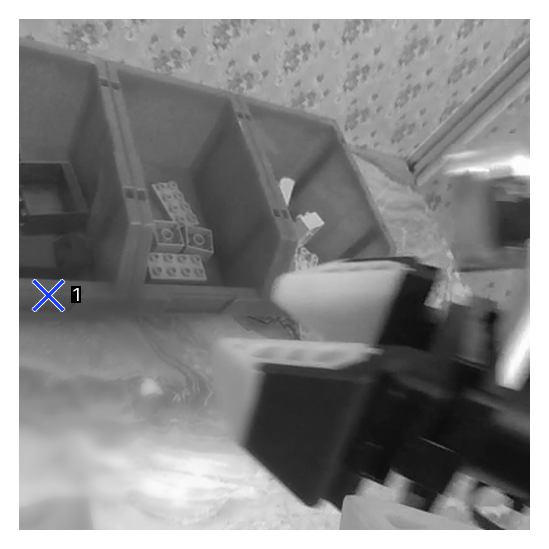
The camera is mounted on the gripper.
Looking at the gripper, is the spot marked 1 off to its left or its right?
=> left
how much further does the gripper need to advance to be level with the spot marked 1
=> 31.3 centimetres
